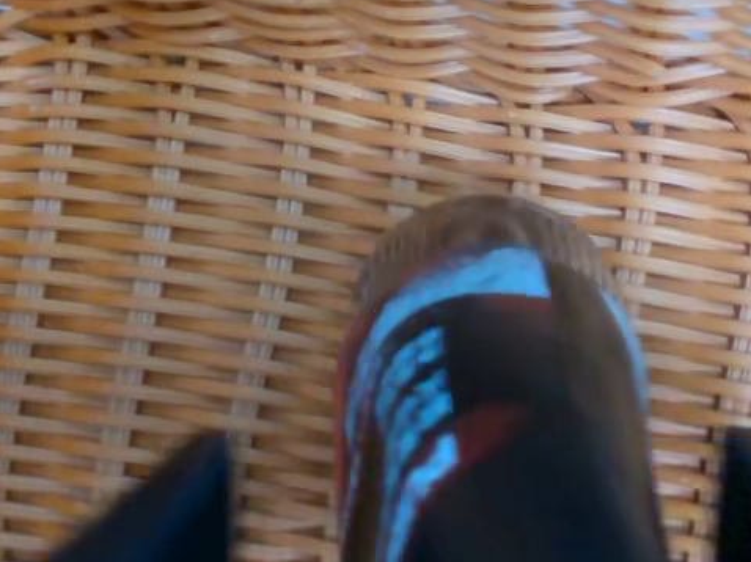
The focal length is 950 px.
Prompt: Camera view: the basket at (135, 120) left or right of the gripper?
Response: left

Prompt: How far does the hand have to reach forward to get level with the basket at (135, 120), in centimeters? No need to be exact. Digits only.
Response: 9

